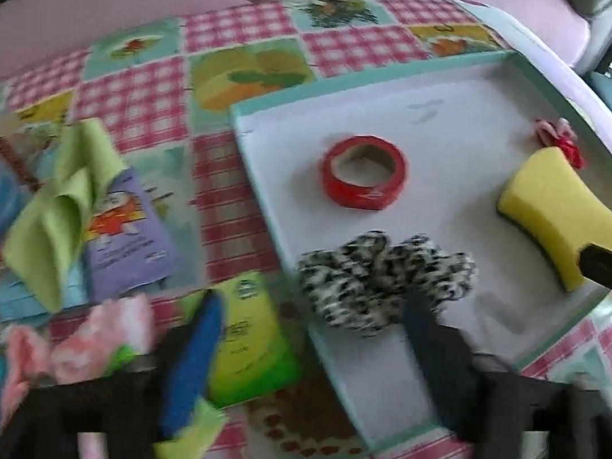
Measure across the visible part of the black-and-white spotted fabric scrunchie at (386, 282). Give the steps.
True span ≈ 8.0 cm
Opposite edges: (309, 305), (462, 252)
Apparent span = √((462 − 309)² + (305 − 252)²) = 162 px
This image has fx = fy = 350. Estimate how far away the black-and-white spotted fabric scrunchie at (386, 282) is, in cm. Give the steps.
Depth = focal length × true span / apparent span = 350 × 8.0 / 162 = 17.3 cm
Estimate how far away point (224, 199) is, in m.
0.232
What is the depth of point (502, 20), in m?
0.405
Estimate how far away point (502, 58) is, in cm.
29.4
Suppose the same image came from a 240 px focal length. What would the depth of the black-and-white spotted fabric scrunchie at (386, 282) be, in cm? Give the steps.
Depth = focal length × true span / apparent span = 240 × 8.0 / 162 = 11.9 cm
